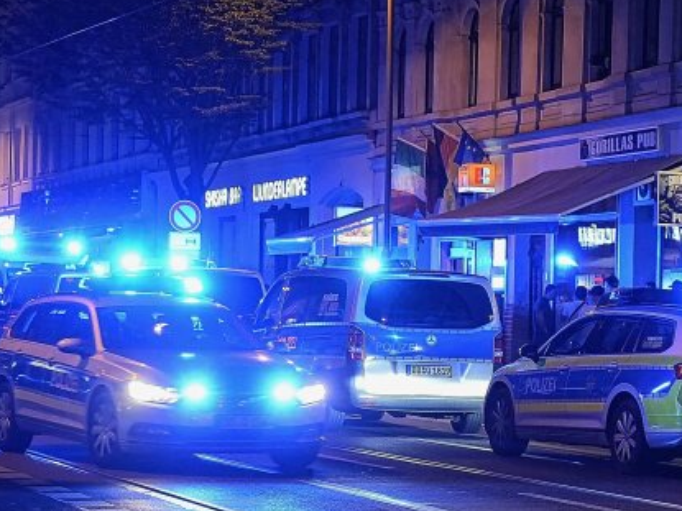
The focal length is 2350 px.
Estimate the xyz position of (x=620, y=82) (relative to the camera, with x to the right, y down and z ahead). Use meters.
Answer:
(5.04, -3.12, 42.23)

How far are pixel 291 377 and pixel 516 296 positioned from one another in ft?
84.0

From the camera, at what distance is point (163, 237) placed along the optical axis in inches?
2678

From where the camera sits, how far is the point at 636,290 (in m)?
32.3

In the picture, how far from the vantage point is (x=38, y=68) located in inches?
2187

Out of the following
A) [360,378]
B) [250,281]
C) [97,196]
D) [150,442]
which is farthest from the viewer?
[97,196]

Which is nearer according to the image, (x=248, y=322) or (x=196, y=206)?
(x=248, y=322)

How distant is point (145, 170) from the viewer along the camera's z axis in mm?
70576

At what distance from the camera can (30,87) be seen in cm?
8034

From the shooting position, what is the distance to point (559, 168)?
4428 cm

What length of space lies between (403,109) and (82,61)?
775cm

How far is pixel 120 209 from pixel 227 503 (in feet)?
179

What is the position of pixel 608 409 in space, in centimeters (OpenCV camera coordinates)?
(265, 153, 2317)

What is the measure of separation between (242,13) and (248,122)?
28.5 feet

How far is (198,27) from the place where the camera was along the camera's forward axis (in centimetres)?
5419

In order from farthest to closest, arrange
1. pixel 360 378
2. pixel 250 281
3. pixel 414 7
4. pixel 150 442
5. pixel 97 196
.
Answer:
pixel 97 196 > pixel 414 7 > pixel 250 281 > pixel 360 378 > pixel 150 442

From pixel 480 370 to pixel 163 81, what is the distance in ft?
90.5

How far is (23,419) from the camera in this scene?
941 inches

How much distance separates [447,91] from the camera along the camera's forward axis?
165 ft

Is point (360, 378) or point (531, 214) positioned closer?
point (360, 378)

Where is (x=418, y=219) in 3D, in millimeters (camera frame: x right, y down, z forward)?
(1493, -699, 45406)

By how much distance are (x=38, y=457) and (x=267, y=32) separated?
32311 mm

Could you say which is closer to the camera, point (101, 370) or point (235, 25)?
point (101, 370)
